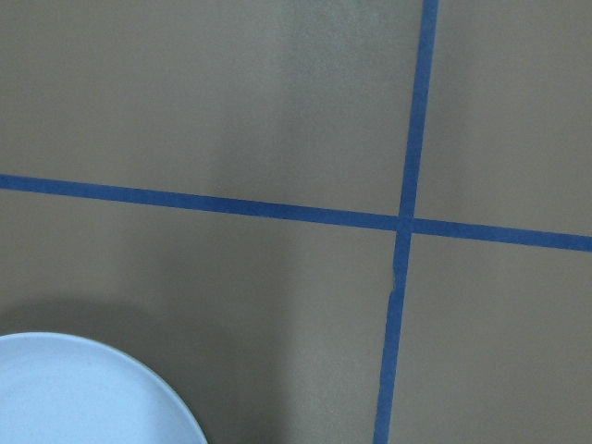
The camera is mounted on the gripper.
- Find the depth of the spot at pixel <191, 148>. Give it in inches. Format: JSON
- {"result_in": 11.2}
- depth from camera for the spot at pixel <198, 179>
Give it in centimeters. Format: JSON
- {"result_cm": 28.5}
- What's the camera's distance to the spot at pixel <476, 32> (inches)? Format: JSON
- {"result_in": 10.9}
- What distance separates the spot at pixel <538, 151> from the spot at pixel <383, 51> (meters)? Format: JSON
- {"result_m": 0.120}
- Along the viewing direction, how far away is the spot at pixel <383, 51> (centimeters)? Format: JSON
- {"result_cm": 28.0}
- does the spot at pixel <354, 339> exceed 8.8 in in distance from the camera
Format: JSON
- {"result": true}
